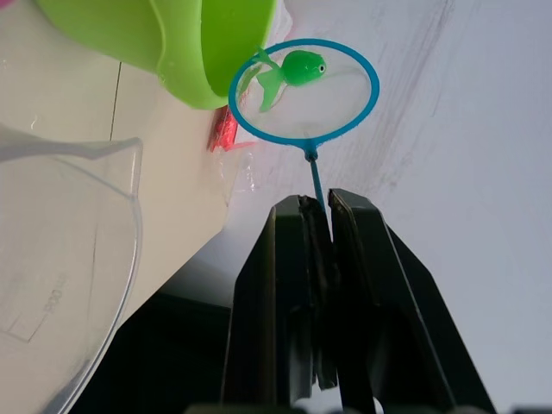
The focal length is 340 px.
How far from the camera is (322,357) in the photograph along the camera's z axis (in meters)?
0.064

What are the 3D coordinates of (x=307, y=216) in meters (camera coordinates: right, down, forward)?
(0.007, 0.003, 0.080)

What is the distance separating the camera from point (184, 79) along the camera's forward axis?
180mm

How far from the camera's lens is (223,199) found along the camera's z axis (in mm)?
672

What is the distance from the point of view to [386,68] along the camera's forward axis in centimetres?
58.7

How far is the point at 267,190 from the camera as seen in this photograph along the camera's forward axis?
2.319 ft

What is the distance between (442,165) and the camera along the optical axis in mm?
605

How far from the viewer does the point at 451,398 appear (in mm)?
54

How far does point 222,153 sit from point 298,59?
15.88 inches

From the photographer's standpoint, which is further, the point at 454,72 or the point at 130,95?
the point at 454,72

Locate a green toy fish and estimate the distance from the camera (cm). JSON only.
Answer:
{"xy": [293, 70], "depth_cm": 18.3}

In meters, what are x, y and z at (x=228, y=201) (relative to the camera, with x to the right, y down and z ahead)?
(-0.099, -0.007, 0.710)

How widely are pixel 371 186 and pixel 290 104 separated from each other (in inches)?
19.56

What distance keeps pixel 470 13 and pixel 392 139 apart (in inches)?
9.04

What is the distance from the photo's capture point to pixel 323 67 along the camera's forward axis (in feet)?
0.605

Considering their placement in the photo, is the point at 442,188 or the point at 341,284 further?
the point at 442,188

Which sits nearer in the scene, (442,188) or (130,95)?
(130,95)

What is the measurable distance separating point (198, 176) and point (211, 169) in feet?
0.152
